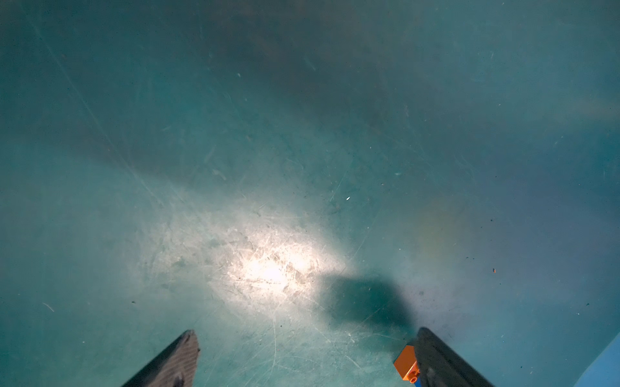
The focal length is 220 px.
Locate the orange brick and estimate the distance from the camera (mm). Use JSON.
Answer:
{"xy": [407, 364], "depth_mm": 270}

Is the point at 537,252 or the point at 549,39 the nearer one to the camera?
the point at 549,39

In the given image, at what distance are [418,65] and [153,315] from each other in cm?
25.6

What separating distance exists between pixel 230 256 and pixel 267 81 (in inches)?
4.55

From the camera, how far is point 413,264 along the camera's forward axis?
21.7 cm

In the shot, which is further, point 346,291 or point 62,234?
point 346,291

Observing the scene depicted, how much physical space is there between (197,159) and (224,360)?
0.566ft

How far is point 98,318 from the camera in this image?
0.505 ft

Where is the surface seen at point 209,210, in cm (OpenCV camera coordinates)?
(-6.6, 0.4, 14.7)

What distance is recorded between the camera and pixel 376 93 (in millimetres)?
148

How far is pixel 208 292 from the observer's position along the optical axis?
16.9cm

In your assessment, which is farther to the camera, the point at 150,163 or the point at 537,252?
the point at 537,252

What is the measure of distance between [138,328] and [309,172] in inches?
6.71

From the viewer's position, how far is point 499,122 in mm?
182

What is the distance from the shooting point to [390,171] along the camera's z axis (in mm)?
172

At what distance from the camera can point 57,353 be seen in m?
0.155

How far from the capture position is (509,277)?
27.2cm

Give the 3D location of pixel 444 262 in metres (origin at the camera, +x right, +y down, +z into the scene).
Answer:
(0.146, 0.058, 0.229)
